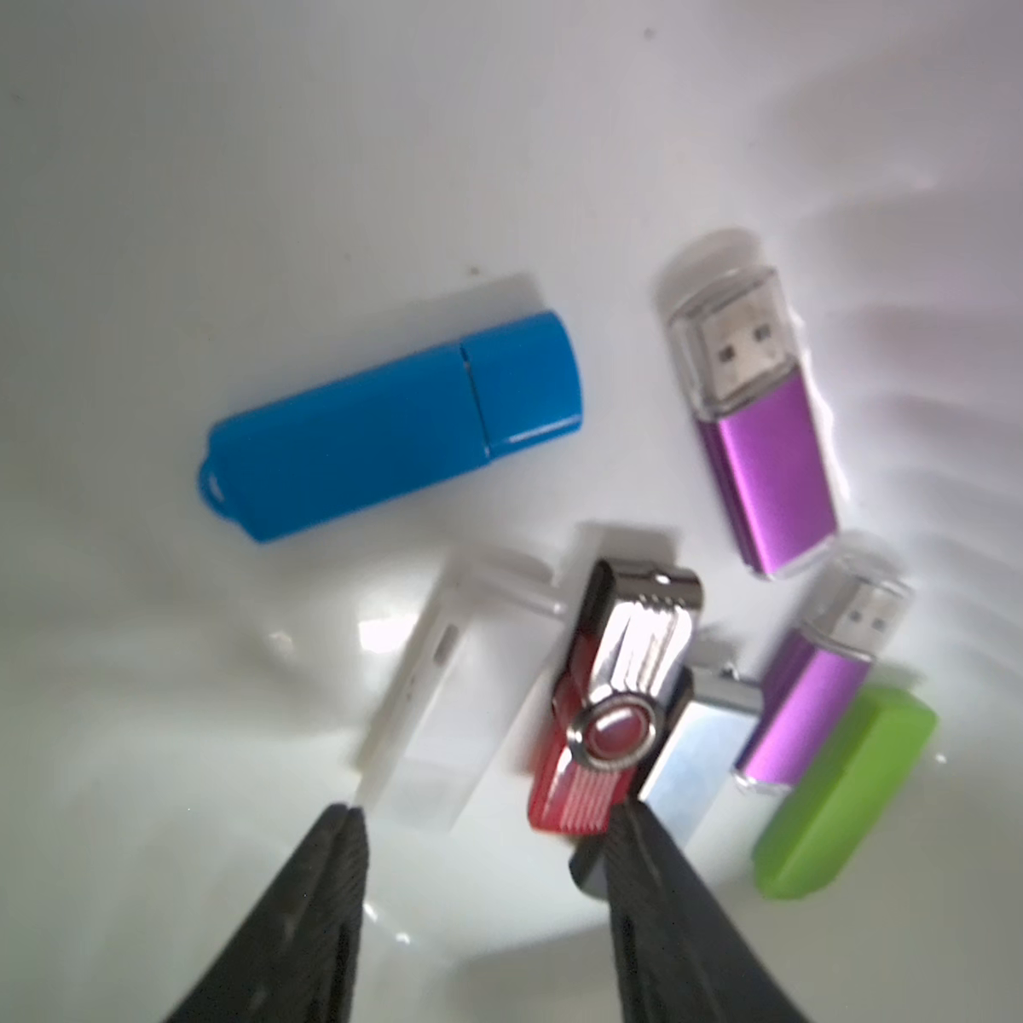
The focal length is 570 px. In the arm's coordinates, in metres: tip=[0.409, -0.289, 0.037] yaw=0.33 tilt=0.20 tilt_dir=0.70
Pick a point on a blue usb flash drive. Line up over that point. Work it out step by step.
Blue usb flash drive: at (378, 435)
Spot straight below the gripper: (479, 752)
Gap right in the picture ≈ -0.015 m
Gap up in the picture ≈ 0.061 m
Picture right, in the arm's axes = (cos(yaw), sin(yaw)) = (cos(0.33), sin(0.33)) = (0.946, 0.324)
Picture up, in the arm's axes = (-sin(yaw), cos(yaw)) = (-0.324, 0.946)
Move = gap right × picture right + gap up × picture up = -0.015 × (0.946, 0.324) + 0.061 × (-0.324, 0.946) = (-0.034, 0.053) m
New position = tip + move = (0.409, -0.289) + (-0.034, 0.053) = (0.375, -0.236) m
Length of the move = √((-0.034)² + 0.053²) = 0.063 m
Lined up to begin with (within 0.02 m)? 0.063 ≥ 0.02, so no
